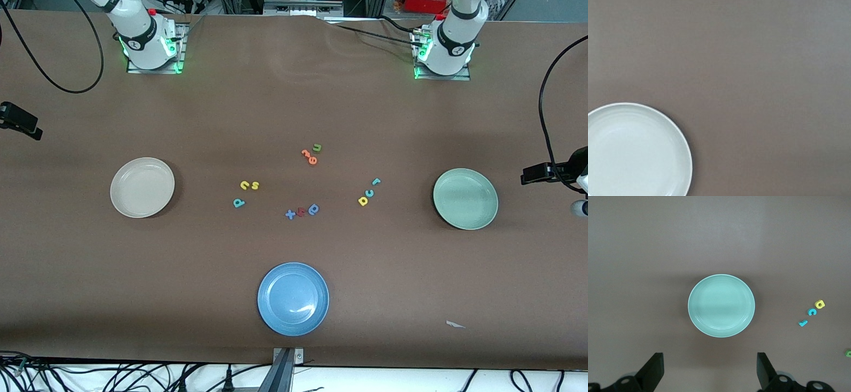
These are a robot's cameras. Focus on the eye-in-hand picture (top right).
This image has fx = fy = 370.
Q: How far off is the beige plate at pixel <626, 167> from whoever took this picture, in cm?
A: 55.5 cm, roughly.
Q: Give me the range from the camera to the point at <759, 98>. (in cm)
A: It's about 58.1 cm away.
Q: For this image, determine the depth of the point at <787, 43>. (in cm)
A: I'd estimate 58.2 cm.
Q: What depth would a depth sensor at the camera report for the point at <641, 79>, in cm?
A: Depth: 55.8 cm.
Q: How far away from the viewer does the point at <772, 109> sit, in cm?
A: Close to 58.4 cm.
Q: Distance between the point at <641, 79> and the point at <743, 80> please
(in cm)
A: The distance is about 15.3 cm.
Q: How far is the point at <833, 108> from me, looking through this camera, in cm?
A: It's roughly 59.5 cm from the lens.
